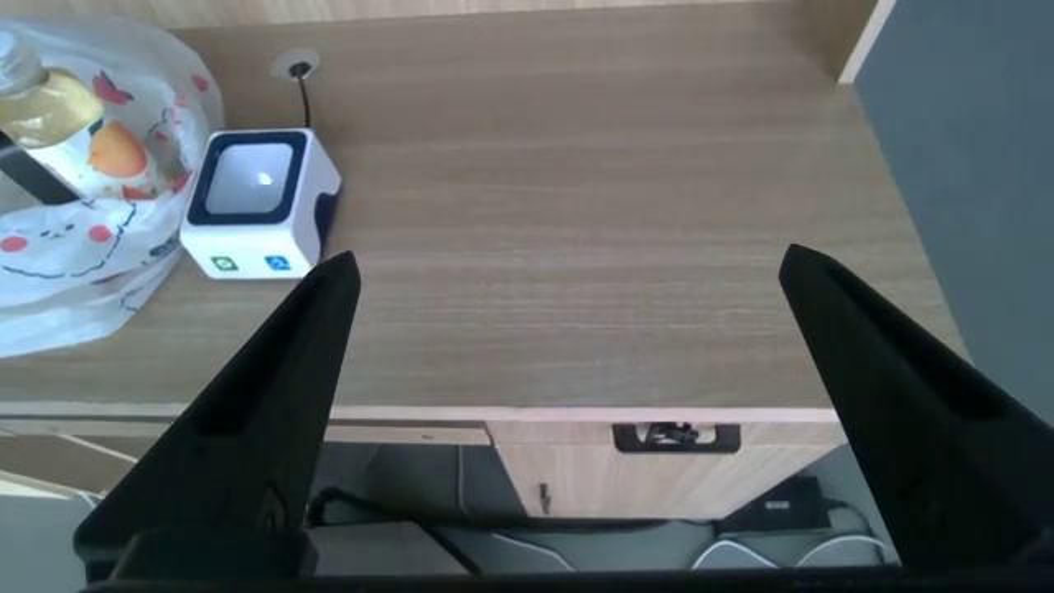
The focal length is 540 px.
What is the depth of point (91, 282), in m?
0.419
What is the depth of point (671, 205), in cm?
46.7
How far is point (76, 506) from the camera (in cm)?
104.2
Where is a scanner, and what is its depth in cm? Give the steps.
Position in the image: (256, 188)
Edge pixels: (261, 129), (261, 279)
Span in the image = 279 - 129 = 150 px
True span ~ 12.6 cm
Distance from the camera = focal length * true span / span in the image = 540 * 12.6 / 150 = 45.4 cm
